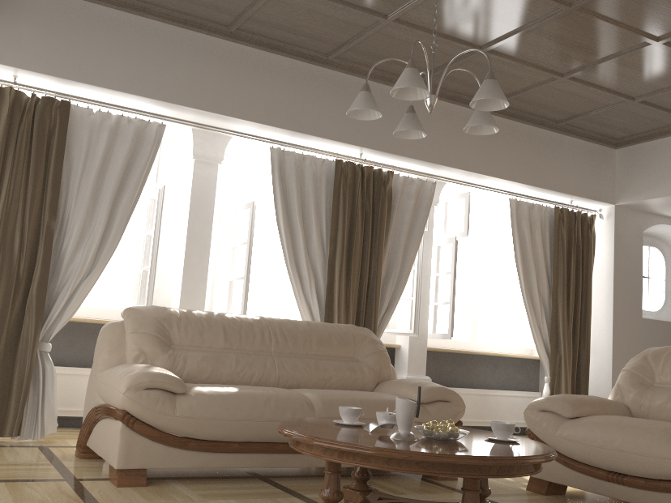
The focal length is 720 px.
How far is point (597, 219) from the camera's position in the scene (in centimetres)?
722

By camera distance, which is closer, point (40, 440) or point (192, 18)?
point (40, 440)

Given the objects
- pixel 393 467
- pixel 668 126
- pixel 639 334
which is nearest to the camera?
pixel 393 467

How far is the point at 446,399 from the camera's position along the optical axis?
172 inches

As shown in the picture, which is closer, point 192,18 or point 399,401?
point 399,401

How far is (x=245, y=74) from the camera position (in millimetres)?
5182

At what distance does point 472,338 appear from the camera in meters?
7.35

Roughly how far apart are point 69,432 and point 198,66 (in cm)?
272

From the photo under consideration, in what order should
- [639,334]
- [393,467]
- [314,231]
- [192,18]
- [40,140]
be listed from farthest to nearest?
[639,334], [314,231], [192,18], [40,140], [393,467]

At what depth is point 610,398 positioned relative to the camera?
4577mm

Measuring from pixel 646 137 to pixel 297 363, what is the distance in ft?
13.9

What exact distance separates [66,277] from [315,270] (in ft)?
6.10

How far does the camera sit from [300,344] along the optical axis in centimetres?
458

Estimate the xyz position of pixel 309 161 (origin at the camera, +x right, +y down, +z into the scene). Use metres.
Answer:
(-0.20, -0.70, 5.59)

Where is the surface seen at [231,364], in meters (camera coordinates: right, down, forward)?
(-0.62, 0.67, 4.23)

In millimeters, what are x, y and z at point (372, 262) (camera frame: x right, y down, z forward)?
(292, 83, 5742)

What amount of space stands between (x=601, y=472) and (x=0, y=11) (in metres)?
4.39

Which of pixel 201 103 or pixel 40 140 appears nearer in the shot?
pixel 40 140

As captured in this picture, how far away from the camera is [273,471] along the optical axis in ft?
13.5

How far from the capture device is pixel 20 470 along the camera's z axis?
356 centimetres

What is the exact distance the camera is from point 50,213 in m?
4.53

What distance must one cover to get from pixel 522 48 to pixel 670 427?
2728 millimetres

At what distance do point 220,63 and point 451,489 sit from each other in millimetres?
3219
